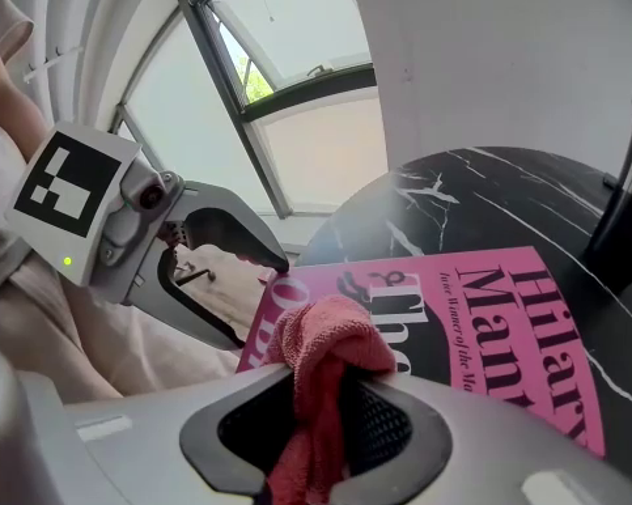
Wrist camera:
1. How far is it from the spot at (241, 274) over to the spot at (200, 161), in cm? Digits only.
131.5
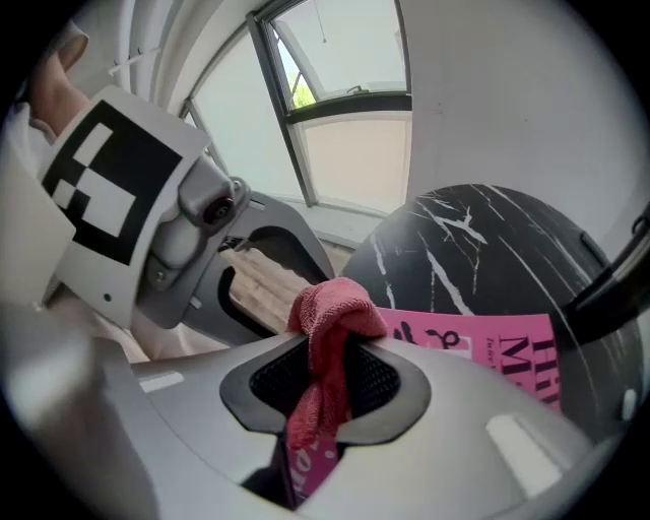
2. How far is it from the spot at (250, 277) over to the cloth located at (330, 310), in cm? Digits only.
137.7
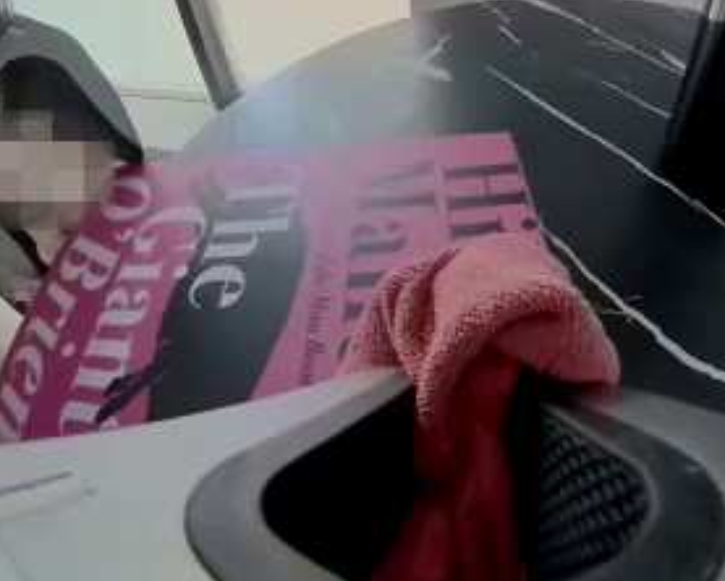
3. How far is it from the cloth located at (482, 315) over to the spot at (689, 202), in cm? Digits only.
18.1
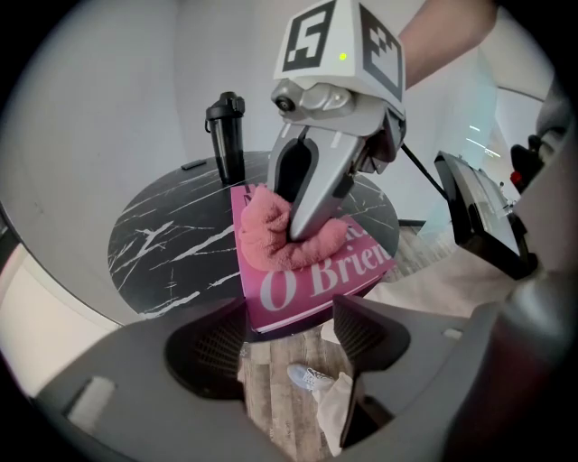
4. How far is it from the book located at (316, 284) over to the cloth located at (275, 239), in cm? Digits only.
5.4
